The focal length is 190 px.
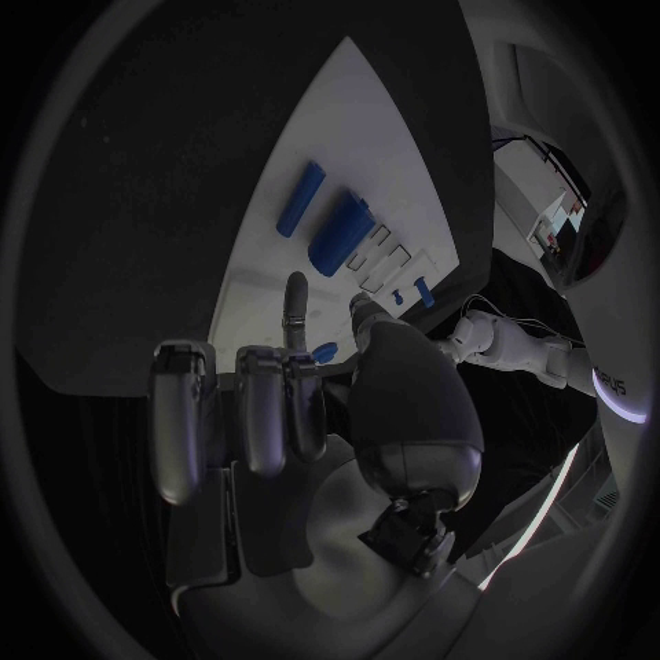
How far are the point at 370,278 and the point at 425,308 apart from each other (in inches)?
13.02

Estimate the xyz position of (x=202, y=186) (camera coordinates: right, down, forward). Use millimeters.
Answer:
(-86, -81, 99)

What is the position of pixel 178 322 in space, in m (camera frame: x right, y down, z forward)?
(-0.181, -0.007, 0.185)

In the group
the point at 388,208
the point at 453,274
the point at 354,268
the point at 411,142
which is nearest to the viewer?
the point at 411,142

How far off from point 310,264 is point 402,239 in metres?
0.121

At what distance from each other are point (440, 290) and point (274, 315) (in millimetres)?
404

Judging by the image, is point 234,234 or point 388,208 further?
point 388,208

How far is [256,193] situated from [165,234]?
8.1 cm

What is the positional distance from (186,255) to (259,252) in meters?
0.068

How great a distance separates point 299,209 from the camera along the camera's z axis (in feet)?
0.408

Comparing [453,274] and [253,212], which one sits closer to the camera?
[253,212]

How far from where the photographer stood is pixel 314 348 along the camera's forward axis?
0.371 meters

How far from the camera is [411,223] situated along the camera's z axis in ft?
0.641

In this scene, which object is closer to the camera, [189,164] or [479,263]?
[189,164]

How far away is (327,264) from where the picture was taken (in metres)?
0.158

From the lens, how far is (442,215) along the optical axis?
200 mm

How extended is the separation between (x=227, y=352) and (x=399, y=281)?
286mm

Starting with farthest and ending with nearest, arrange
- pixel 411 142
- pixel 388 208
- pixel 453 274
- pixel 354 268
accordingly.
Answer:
pixel 453 274 > pixel 354 268 > pixel 388 208 > pixel 411 142

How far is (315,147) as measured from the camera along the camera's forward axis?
0.347ft

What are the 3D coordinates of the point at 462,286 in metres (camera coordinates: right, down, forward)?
(0.406, -0.100, 0.451)

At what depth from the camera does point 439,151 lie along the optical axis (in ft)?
0.427

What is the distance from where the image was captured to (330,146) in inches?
4.25

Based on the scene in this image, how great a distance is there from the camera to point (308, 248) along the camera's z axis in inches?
6.48
